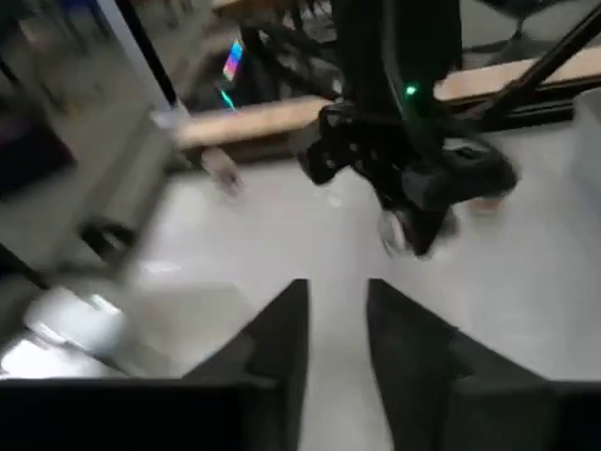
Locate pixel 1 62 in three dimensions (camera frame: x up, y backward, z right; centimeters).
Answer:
(138.1, -342.6, -252.5)

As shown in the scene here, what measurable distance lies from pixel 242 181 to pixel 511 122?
1.253ft

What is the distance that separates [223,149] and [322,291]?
0.343 metres

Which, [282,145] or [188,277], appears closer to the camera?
[188,277]

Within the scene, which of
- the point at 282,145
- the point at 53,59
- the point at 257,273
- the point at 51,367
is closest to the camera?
the point at 51,367

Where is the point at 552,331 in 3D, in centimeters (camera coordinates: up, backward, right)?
(-9.1, -34.3, 21.7)

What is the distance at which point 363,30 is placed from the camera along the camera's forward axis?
0.670 feet

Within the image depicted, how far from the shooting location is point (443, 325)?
0.077 m

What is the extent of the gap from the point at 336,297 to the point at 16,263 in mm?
1529

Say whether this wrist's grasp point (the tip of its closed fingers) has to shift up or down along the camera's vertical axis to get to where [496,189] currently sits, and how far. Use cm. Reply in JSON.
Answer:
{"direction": "up", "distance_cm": 4.1}

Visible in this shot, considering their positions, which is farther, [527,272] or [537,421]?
[527,272]

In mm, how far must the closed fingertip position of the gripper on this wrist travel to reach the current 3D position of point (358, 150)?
180

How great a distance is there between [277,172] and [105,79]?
376.4 cm

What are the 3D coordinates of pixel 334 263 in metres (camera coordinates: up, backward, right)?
(-0.043, -0.458, 0.039)

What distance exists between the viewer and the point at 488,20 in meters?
1.994

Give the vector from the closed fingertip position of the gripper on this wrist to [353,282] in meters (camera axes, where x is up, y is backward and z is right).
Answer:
(-0.041, -0.324, 0.046)

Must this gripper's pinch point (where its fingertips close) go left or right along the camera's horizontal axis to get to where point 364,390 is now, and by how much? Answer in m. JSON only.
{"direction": "right", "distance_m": 0.045}

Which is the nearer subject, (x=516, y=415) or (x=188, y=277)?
(x=516, y=415)

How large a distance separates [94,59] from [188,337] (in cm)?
459.3

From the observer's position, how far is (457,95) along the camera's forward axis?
60.6cm

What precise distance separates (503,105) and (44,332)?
566mm

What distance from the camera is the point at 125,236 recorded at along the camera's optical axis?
0.572 m

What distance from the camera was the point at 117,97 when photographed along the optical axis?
10.992ft

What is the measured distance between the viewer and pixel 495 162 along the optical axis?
226 mm

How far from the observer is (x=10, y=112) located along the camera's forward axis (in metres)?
2.595

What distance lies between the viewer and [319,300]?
1.408 feet

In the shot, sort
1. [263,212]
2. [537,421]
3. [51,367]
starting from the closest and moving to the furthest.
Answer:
[537,421], [51,367], [263,212]
